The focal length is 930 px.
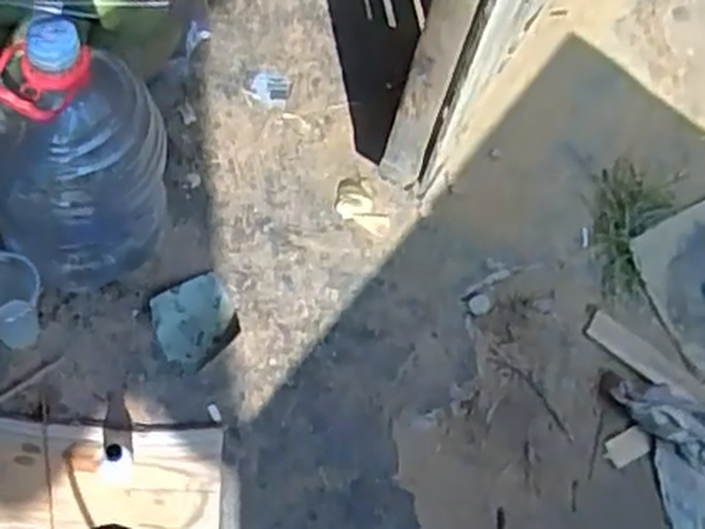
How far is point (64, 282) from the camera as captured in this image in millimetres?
1281

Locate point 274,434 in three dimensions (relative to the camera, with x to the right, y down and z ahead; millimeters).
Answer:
(-110, 238, 1302)

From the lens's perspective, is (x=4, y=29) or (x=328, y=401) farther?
(x=4, y=29)

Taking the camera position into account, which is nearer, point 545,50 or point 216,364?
point 216,364

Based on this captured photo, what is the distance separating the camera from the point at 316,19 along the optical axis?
5.338 ft

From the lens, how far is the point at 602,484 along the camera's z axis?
142.8 centimetres

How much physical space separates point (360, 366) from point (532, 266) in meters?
0.336

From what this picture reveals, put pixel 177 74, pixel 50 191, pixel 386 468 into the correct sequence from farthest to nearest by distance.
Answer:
pixel 177 74 → pixel 386 468 → pixel 50 191

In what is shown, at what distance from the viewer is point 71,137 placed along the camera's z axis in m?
1.069

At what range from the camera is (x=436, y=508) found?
1.319 metres

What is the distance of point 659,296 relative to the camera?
1.551 meters

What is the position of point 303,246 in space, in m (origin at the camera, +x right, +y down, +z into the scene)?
(-0.077, -0.029, 1.428)

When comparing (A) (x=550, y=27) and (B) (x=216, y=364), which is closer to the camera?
(B) (x=216, y=364)

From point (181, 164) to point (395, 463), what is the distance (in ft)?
1.864

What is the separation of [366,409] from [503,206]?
416 mm

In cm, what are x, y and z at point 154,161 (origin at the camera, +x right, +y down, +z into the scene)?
(-25.0, -13.1, 114.8)

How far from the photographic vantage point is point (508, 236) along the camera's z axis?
150.5 cm

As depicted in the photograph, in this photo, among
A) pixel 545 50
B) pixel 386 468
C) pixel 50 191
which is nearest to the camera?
pixel 50 191

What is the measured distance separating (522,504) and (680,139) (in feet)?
2.384

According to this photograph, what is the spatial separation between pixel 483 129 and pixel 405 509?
61.9cm

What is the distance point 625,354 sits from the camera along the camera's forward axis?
150.9cm

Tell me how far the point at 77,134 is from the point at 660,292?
3.190 ft

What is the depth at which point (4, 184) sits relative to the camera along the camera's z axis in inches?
43.34
